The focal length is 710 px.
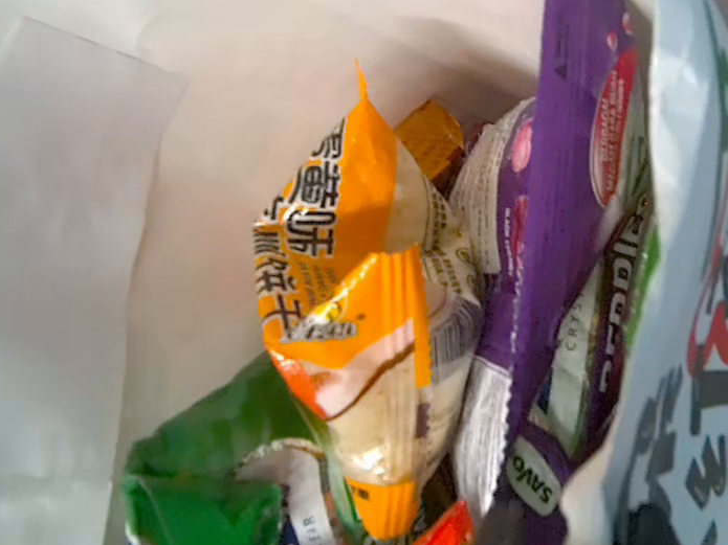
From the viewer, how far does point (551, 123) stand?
11.5 centimetres

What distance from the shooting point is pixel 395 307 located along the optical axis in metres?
0.141

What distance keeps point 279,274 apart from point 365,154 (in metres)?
0.028

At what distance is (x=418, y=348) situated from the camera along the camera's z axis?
0.141 metres

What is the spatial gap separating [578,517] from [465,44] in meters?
0.117

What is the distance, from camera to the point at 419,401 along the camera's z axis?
0.142 meters

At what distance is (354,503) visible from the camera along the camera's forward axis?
0.520 feet

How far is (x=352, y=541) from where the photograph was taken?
6.51 inches

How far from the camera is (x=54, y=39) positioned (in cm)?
17.6

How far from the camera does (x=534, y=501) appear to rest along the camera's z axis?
0.116 m

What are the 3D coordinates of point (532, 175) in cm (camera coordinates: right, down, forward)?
(2.8, -1.5, 11.5)

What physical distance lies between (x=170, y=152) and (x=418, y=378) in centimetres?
9.4

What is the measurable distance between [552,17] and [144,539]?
0.125 metres

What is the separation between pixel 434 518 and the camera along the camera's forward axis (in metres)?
0.156

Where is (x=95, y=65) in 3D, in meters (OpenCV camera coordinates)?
(-0.059, -0.046, 0.182)

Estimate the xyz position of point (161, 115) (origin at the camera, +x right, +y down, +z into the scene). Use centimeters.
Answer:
(-4.8, -3.8, 19.3)
